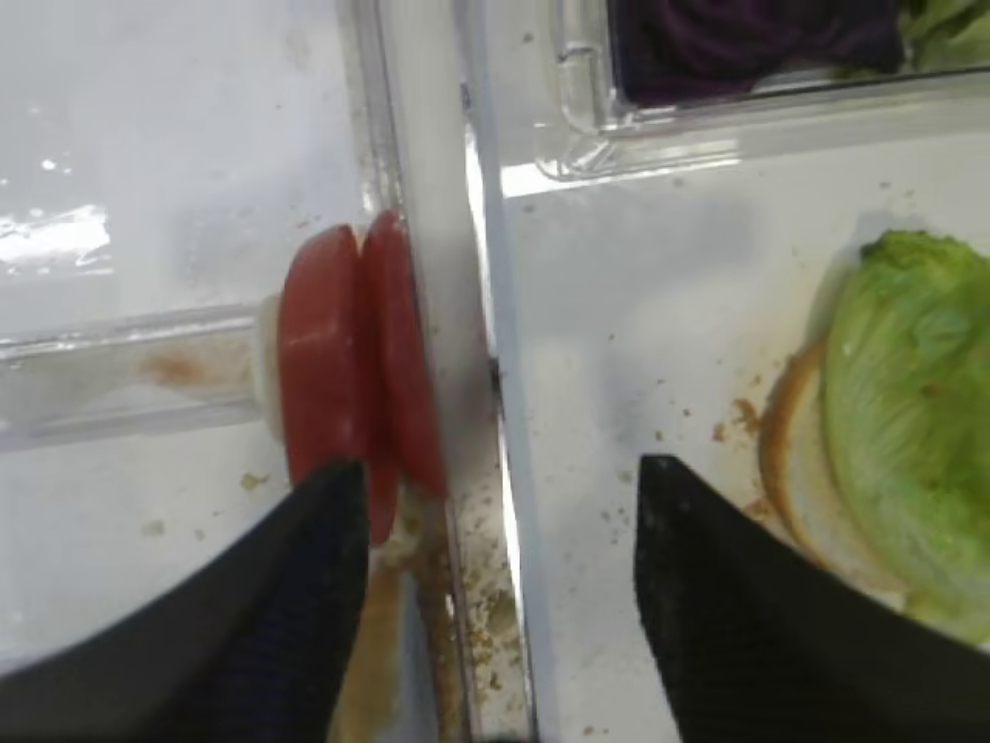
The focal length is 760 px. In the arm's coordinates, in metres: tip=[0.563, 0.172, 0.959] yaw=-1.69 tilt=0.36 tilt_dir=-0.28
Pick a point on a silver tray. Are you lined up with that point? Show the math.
Silver tray: at (481, 356)
Spot straight below the gripper: (472, 412)
Offset right in the image ≈ 0.003 m
Offset up in the image ≈ 0.017 m
Image right, in the arm's axes = (cos(yaw), sin(yaw)) = (cos(-1.69), sin(-1.69)) = (-0.119, -0.993)
Image up, in the arm's axes = (-sin(yaw), cos(yaw)) = (0.993, -0.119)
Move = offset right * image right + offset up * image up = 0.003 * (-0.119, -0.993) + 0.017 * (0.993, -0.119) = (0.017, -0.005) m
Target = tip + move = (0.563, 0.172) + (0.017, -0.005) = (0.580, 0.167) m
Distance to move = sqrt(0.017^2 + (-0.005)^2) = 0.018 m
Lined up (within 0.02 m)? 0.018 < 0.02, so yes
